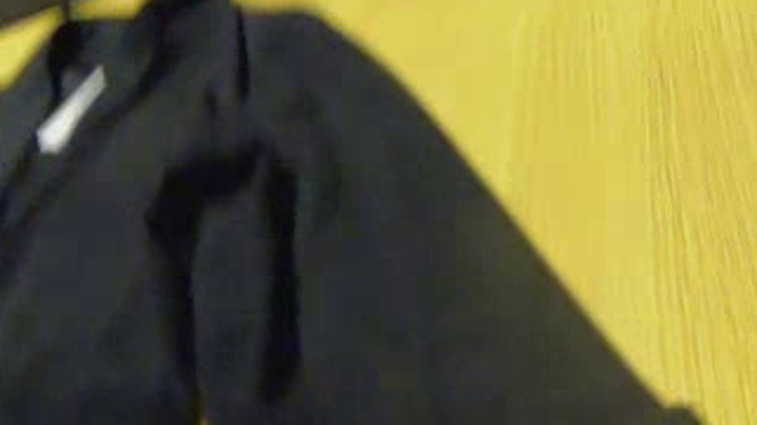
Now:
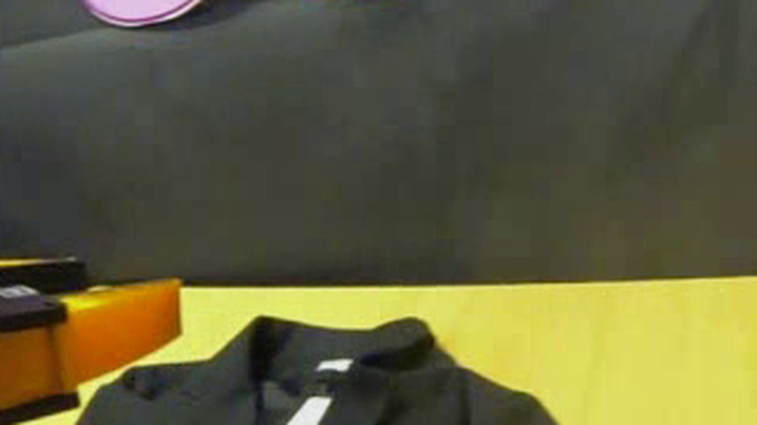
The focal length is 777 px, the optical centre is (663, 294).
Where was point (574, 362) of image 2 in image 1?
out of view
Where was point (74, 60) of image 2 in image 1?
out of view
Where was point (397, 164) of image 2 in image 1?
out of view
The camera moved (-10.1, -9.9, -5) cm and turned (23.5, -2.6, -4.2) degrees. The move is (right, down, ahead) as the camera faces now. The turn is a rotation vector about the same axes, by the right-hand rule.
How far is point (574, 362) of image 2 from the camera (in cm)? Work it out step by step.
In image 1: out of view, so can't triangulate
Depth ~ 61.1 cm
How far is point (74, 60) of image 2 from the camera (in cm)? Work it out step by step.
In image 1: out of view, so can't triangulate
Depth ~ 69.9 cm
